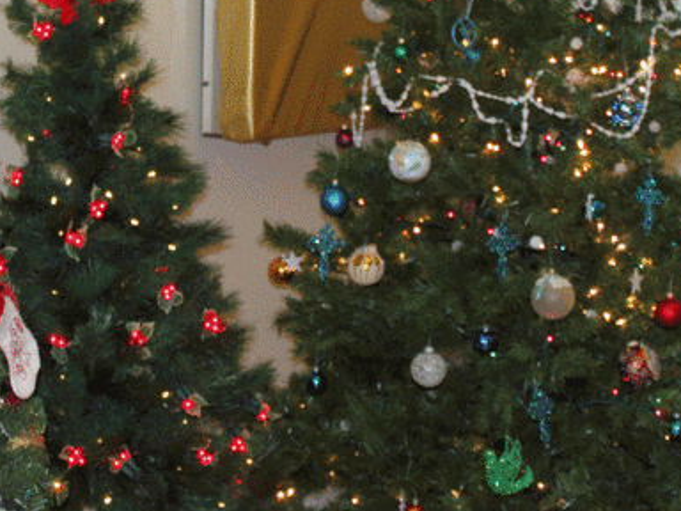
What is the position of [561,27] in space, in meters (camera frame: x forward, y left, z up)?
(3.66, -0.47, 0.49)

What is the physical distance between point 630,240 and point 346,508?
862 mm

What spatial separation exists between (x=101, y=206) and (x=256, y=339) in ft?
4.67

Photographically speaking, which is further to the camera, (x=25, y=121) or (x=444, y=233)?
(x=444, y=233)

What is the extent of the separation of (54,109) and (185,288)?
1.46ft

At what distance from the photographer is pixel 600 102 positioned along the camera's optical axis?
11.9 ft

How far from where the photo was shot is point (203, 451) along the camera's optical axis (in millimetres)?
3330

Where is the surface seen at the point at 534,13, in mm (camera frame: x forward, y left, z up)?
(3681, -419, 523)

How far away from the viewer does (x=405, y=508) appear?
3838 mm

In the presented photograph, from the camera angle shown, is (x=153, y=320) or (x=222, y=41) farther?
(x=222, y=41)

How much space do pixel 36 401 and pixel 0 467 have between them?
20 cm

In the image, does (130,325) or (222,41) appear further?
(222,41)

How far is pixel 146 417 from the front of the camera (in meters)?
3.28

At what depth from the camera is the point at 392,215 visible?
3.79 m

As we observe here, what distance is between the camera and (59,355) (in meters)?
3.14

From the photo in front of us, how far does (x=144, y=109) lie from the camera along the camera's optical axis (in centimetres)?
323

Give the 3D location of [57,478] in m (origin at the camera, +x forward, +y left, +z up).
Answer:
(3.12, 0.52, -0.41)

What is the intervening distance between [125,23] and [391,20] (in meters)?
0.79

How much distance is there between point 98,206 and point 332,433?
0.92 m

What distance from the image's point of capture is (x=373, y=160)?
374 centimetres

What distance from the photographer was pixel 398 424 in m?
3.74
